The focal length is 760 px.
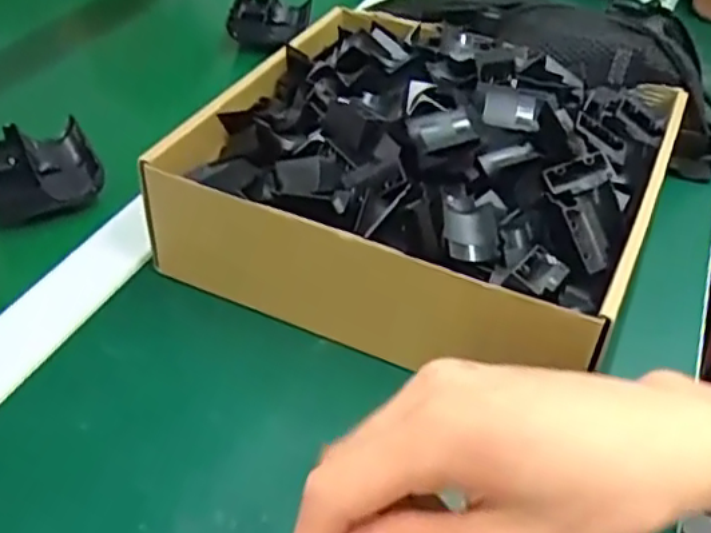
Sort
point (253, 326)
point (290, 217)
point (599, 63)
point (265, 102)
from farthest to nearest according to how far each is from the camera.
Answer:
point (599, 63)
point (265, 102)
point (253, 326)
point (290, 217)

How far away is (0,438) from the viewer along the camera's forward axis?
0.339 meters

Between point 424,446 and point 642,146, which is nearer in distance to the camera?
point 424,446

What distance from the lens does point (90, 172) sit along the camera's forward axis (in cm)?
46.0

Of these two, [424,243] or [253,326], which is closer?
[424,243]

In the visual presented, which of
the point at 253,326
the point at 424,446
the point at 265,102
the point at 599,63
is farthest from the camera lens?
the point at 599,63

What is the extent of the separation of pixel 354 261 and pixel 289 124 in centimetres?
10.9

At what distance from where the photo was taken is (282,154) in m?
0.389

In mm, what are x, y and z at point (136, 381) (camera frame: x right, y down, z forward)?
(-104, 55, 365)

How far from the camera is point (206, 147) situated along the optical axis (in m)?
0.429

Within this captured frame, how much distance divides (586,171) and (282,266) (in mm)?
156

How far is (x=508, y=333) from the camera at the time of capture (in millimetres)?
330

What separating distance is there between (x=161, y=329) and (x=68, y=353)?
4.6 centimetres

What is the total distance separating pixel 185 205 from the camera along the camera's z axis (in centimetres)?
37.5

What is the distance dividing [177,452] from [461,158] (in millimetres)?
193

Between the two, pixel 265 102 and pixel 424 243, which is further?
pixel 265 102

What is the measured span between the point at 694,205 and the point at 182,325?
0.359m

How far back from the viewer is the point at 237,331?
39.3 centimetres

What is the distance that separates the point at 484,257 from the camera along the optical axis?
0.341 meters

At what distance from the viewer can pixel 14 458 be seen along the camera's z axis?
1.082ft

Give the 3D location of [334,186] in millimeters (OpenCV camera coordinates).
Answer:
(-10, -39, 374)

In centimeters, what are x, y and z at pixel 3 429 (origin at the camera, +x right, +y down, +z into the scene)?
(-15.8, 7.3, 34.3)

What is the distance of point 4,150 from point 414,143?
27.7 cm
